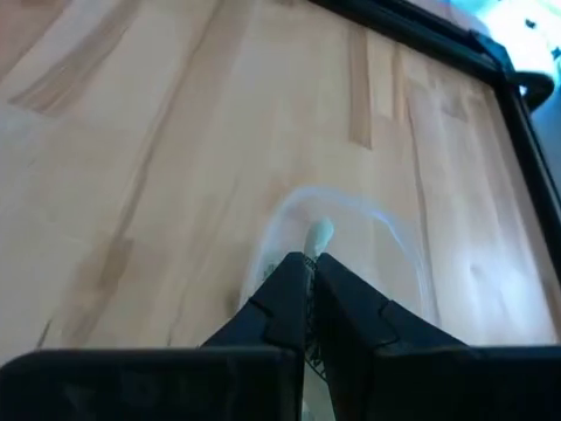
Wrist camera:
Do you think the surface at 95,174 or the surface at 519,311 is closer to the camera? surface at 95,174
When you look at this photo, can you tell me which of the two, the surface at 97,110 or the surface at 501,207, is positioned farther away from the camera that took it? surface at 501,207
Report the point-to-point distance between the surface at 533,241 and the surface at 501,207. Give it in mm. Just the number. 40
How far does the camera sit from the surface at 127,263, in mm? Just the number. 202
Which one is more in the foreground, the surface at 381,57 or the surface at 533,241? surface at 533,241
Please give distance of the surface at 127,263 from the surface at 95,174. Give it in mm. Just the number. 59
